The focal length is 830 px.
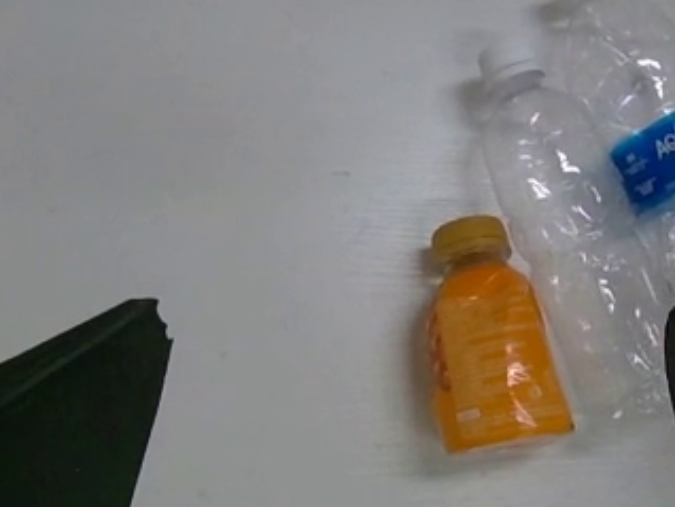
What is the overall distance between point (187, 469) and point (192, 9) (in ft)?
0.810

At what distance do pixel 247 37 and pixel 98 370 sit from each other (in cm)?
36.8

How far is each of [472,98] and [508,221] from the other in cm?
8.0

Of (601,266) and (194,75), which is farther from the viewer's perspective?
(194,75)

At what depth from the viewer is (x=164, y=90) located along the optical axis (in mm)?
462

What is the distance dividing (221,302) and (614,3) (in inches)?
10.62

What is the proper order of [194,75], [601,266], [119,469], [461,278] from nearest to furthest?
1. [119,469]
2. [461,278]
3. [601,266]
4. [194,75]

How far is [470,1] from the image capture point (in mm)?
481

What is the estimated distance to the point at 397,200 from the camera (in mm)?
455

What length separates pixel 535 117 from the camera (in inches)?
17.15

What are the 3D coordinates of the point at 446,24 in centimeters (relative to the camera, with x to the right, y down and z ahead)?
(6.4, -13.4, 47.7)

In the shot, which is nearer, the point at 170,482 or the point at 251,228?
the point at 170,482

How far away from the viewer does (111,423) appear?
0.133 meters

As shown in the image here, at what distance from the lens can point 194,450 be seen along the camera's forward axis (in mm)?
425

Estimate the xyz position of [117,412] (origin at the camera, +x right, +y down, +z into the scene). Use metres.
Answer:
(-0.034, 0.025, 0.135)

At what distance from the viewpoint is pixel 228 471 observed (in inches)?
16.68

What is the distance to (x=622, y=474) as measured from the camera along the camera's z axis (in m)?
0.430

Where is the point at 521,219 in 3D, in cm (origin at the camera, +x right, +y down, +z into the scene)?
(9.7, -1.8, 43.2)

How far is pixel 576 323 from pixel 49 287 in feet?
0.883

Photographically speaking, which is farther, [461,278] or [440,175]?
[440,175]

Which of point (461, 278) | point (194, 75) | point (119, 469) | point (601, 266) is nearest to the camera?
point (119, 469)

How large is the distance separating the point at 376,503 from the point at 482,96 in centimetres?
23.0

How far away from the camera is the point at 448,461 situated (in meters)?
0.428
